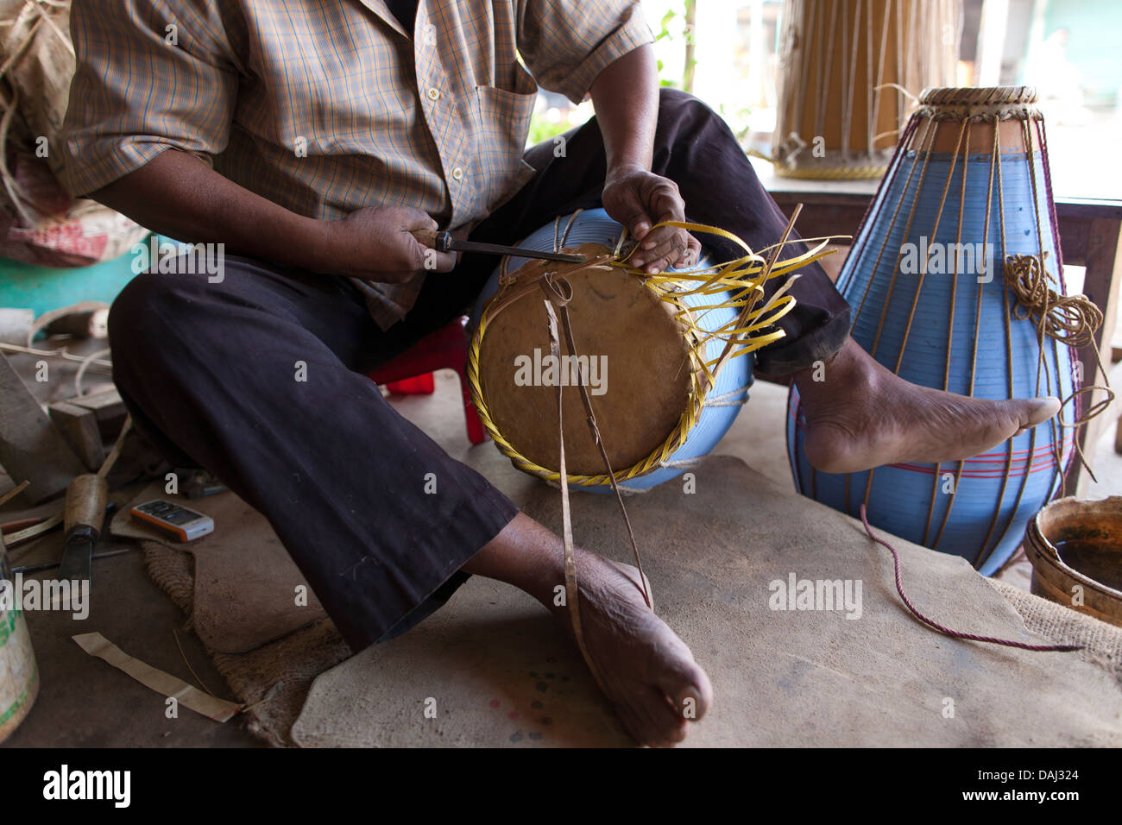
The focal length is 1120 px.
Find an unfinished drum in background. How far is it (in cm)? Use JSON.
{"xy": [963, 319], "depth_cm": 120.0}
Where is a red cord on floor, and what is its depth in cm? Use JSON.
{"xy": [939, 626], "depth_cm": 104.9}
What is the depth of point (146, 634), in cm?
109.8
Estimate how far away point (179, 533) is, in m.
1.249
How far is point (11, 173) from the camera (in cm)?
146.2
